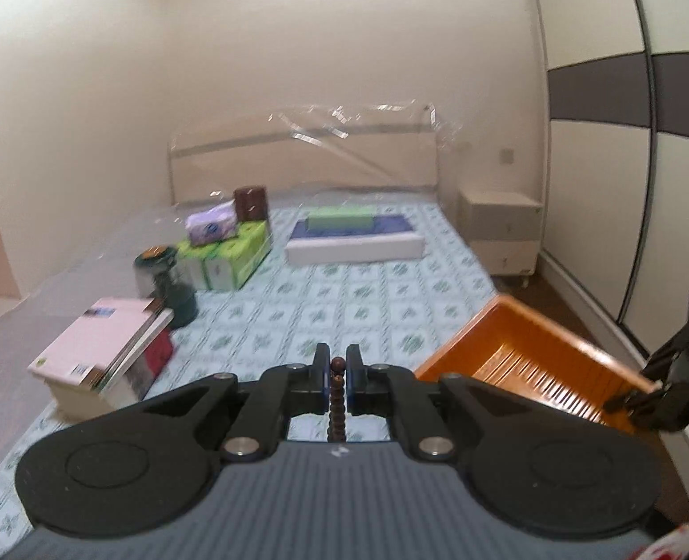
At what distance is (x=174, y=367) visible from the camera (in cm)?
50.8

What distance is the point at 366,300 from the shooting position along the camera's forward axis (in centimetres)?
67.5

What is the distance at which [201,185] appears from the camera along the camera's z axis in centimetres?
176.9

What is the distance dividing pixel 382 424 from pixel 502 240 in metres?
1.388

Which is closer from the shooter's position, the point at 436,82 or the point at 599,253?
the point at 599,253

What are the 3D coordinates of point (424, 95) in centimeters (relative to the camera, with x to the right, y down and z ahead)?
(42.8, -97.2, 152.0)

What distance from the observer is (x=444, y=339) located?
53.4 cm

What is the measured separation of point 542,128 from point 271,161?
5.135ft

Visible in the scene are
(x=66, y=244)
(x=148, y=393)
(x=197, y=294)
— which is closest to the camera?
(x=148, y=393)

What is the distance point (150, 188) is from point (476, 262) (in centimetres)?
169.3

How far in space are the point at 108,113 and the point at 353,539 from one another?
179.9 centimetres

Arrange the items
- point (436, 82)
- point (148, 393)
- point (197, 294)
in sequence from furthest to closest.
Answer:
point (436, 82)
point (197, 294)
point (148, 393)

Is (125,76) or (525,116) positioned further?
(525,116)

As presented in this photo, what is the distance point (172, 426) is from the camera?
0.202 feet

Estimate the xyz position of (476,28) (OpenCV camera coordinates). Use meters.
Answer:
(0.735, -1.373, 1.316)

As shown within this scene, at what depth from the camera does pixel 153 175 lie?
1.599m

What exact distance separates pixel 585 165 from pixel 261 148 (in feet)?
5.506

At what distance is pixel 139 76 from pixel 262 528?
204.2cm

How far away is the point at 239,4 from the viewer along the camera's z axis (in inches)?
53.20

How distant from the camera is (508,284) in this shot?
1.642 metres

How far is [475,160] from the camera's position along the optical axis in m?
1.652

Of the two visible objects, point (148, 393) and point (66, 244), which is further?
point (66, 244)

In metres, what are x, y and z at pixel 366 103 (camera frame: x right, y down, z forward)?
(0.121, -0.928, 1.566)
